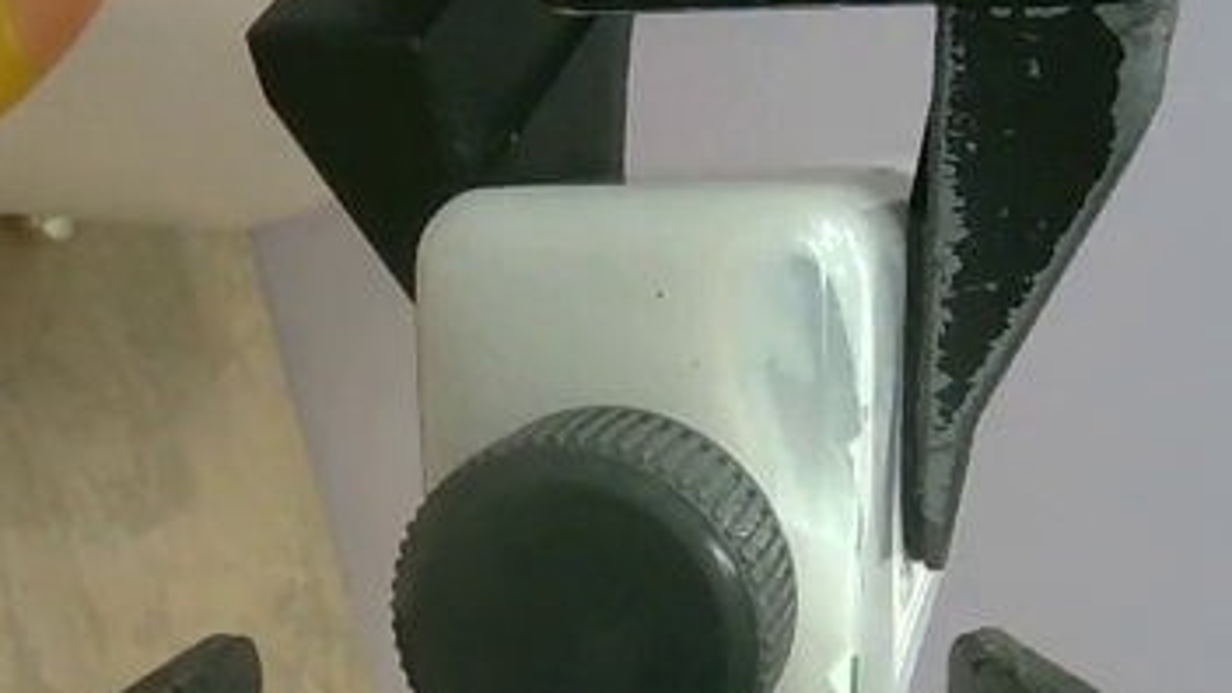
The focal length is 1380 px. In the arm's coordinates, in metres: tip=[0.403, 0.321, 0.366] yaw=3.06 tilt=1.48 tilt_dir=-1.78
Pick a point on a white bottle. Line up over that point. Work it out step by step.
White bottle: pixel (663, 600)
Where the gripper would land: (600, 657)
Offset right in the image ~ -0.020 m, after correcting for the viewing angle (in raw pixels, the point is right of the landing spot)
Offset up in the image ~ -0.008 m, after correcting for the viewing angle (in raw pixels, the point is above the landing spot)
Image right, in the arm's axes = (cos(yaw), sin(yaw)) = (cos(3.06), sin(3.06)) = (-0.997, 0.082)
Image up, in the arm's axes = (-sin(yaw), cos(yaw)) = (-0.082, -0.997)
Move = offset right * image right + offset up * image up = -0.020 * (-0.997, 0.082) + (-0.008) * (-0.082, -0.997) = (0.021, 0.006) m
Target = tip + move = (0.403, 0.321) + (0.021, 0.006) = (0.424, 0.327) m
Length of the move = sqrt(0.021**2 + 0.006**2) = 0.022 m
Lined up already (within 0.02 m)? 0.022 >= 0.02, so no
